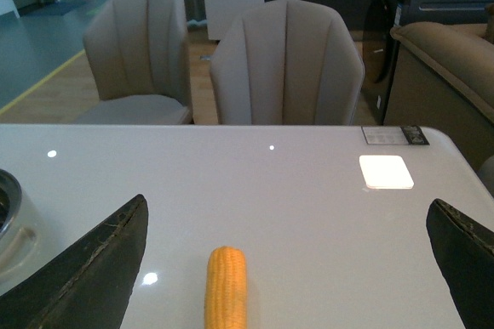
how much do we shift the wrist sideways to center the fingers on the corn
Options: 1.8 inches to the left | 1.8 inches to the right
1.8 inches to the left
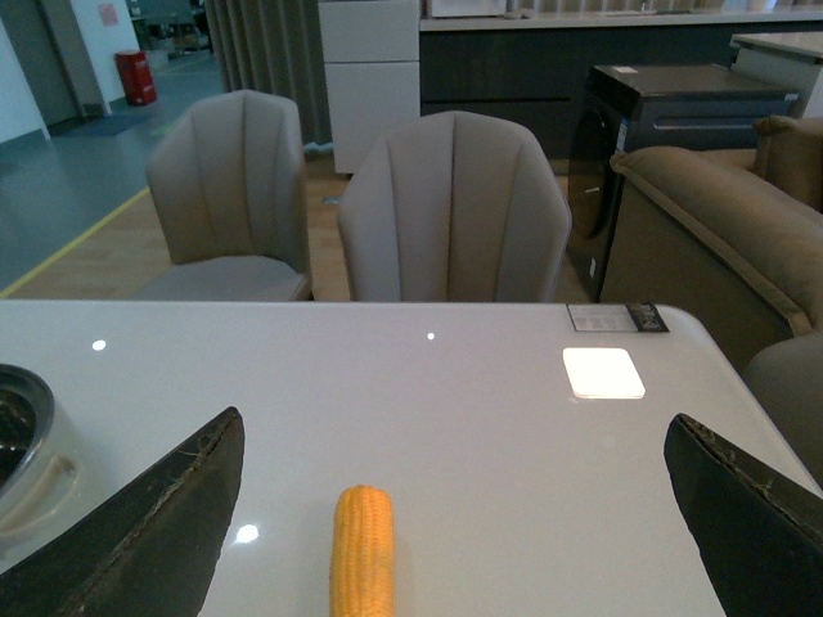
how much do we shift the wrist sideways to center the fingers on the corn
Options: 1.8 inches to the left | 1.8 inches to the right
1.8 inches to the left
